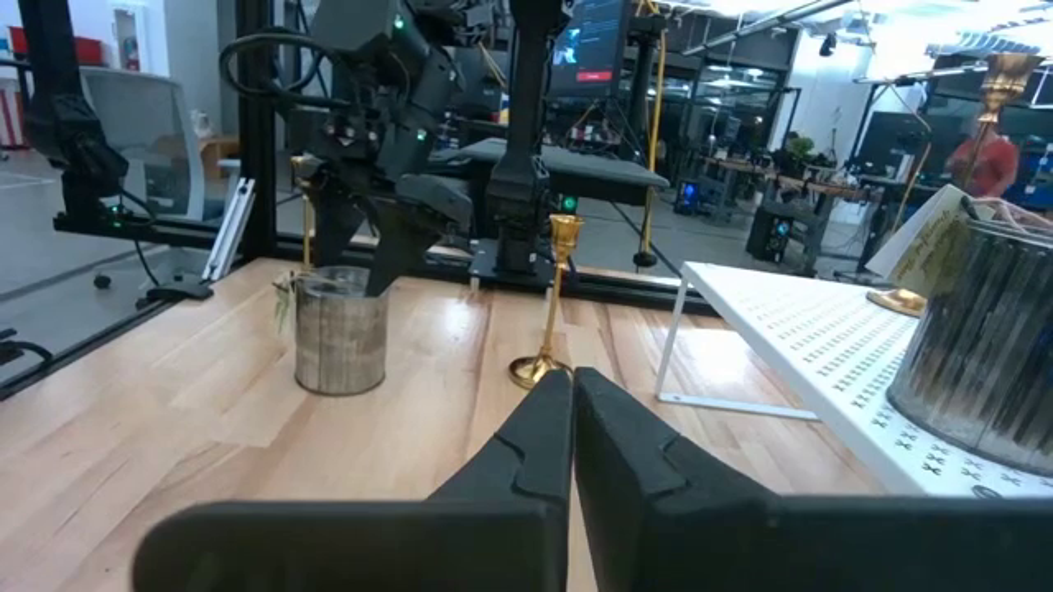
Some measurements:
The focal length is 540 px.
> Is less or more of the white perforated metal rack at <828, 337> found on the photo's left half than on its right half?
Less.
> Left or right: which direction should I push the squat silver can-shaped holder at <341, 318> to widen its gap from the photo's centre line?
Left.
